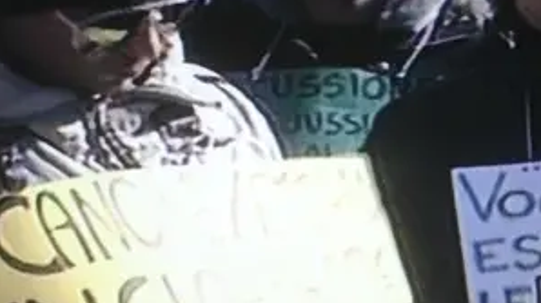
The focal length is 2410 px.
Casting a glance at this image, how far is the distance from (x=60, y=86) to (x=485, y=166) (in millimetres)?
665

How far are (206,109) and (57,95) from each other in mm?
173

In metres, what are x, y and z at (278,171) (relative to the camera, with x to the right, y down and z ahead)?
(0.01, 0.02, 2.38)

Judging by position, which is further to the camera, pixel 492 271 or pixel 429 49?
pixel 429 49

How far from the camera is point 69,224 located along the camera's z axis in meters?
2.22

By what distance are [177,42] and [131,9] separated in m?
0.11

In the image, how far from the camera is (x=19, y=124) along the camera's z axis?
2.42 metres

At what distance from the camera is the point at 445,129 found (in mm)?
2981

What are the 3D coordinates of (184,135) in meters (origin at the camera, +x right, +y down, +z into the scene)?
(-0.09, -0.02, 2.51)

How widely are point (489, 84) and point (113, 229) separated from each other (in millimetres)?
862

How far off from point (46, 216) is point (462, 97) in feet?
2.95

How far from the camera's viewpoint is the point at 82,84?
2.46m

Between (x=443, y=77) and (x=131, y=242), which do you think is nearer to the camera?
(x=131, y=242)

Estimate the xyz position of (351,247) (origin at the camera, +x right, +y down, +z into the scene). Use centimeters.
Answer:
(8, 10, 239)

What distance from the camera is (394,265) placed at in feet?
7.96

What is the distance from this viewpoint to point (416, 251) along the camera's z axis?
2891 mm

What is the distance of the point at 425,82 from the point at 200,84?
0.74 meters

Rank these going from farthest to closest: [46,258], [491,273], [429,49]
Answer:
[429,49] > [491,273] > [46,258]

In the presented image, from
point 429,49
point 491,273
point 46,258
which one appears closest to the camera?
point 46,258

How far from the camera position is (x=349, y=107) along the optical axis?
3367 mm

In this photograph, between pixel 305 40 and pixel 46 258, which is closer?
pixel 46 258

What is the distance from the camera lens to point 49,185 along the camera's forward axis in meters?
2.24

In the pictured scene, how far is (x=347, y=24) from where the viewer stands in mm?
3480
